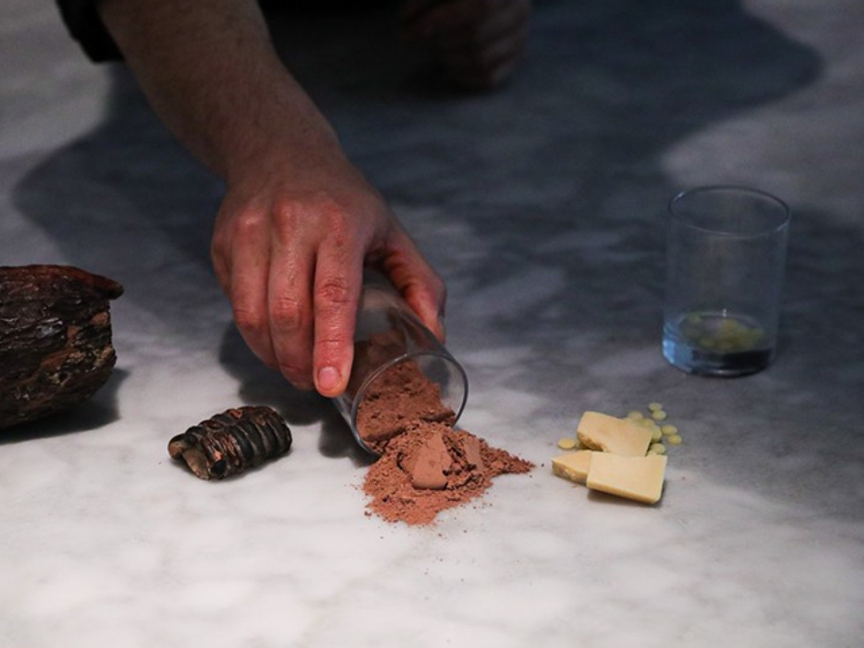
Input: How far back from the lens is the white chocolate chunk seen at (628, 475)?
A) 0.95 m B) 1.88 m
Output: A
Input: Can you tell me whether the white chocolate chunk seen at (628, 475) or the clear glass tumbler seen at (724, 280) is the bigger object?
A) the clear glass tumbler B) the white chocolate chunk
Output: A
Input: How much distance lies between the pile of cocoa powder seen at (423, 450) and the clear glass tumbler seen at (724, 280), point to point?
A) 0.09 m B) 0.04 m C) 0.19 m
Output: C
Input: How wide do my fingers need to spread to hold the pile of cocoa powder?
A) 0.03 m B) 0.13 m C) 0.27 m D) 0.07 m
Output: D
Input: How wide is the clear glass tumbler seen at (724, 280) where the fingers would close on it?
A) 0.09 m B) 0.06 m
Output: B
